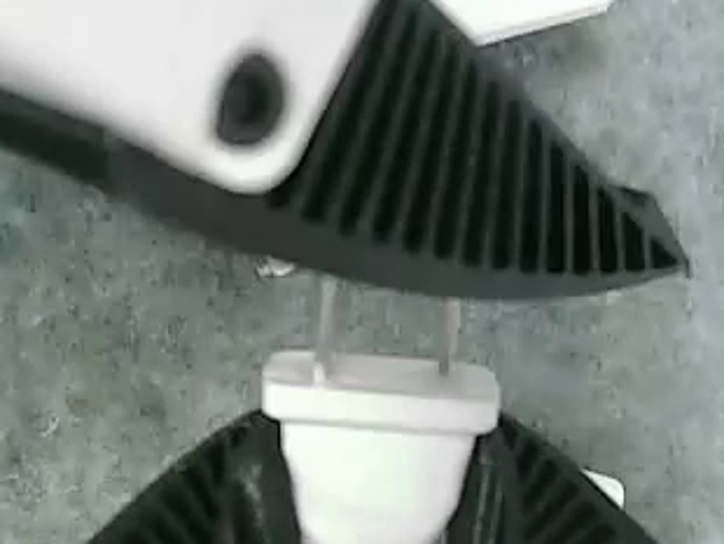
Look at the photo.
Question: What depth would a depth sensor at the camera report for the white plug at <370, 533>? Tell me briefly.
Answer: Estimated at 12.9cm.

Question: Now find how far the spot at <178, 367> is from the white plug at <370, 533>. Answer in a sentence.
Answer: My estimate is 10.6cm.

Question: At what distance from the camera does the spot at <463, 351> appear? Tell me briefly.
Answer: Roughly 24.3cm from the viewpoint.

